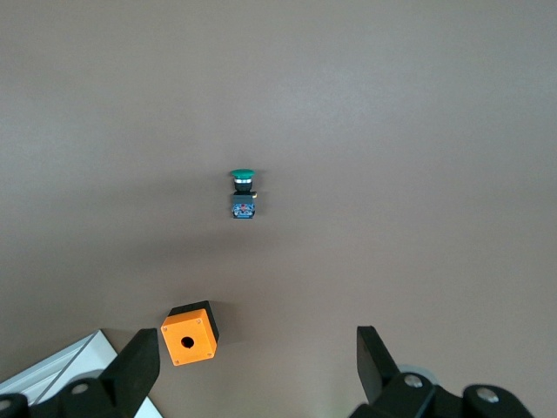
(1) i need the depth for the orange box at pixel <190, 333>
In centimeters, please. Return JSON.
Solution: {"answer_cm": 56.4}
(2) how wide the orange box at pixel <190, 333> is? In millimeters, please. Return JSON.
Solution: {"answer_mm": 88}
